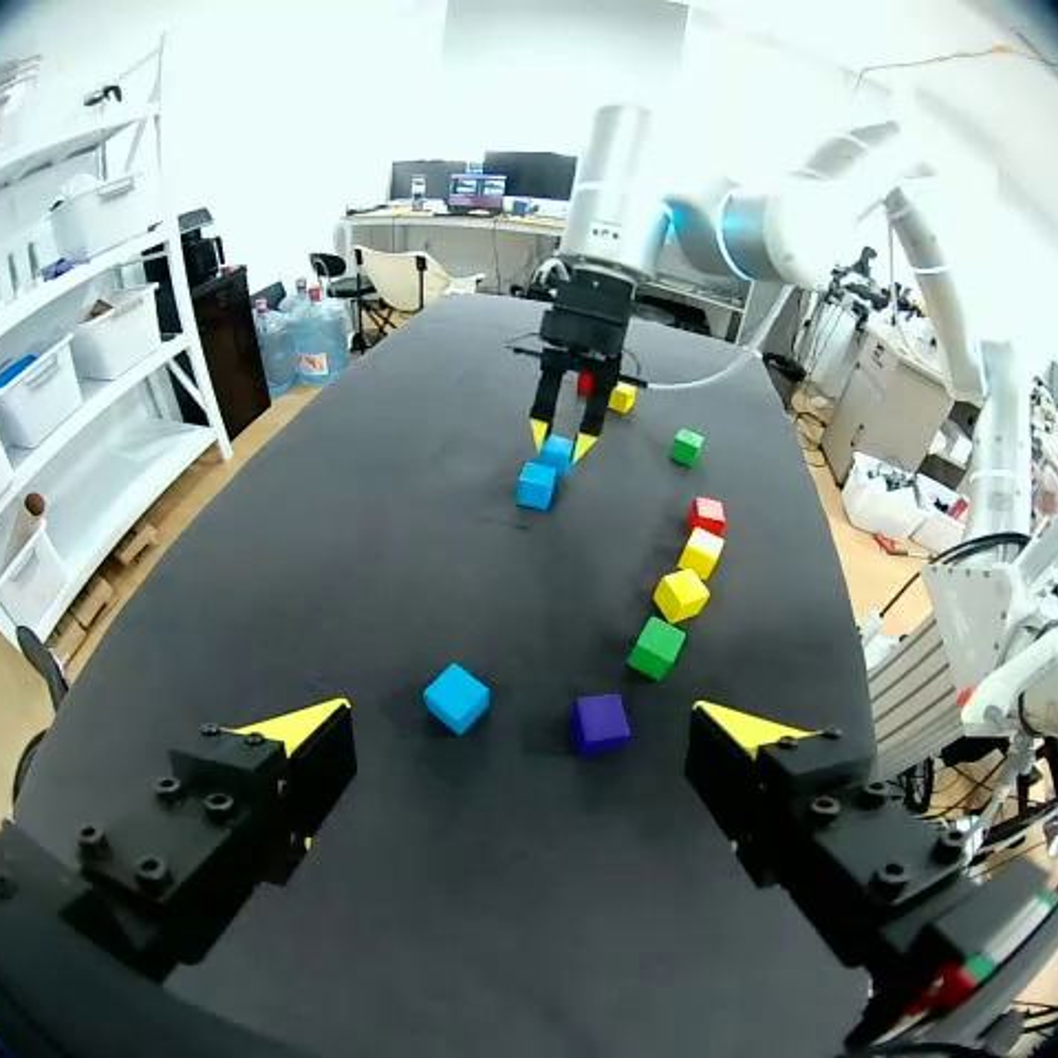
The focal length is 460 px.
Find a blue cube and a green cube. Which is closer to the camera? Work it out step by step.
Blue cube: pixel (457, 699), depth ≈ 27.9 cm
Green cube: pixel (657, 649), depth ≈ 31.5 cm
Compare the depths: 27.9 < 31.5
Closer: blue cube
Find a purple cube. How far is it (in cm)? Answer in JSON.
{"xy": [598, 717], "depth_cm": 27.6}
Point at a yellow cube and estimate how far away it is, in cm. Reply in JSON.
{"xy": [682, 594], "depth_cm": 35.1}
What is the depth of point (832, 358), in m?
2.208
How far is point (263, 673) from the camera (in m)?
0.301
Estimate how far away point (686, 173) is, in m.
0.298
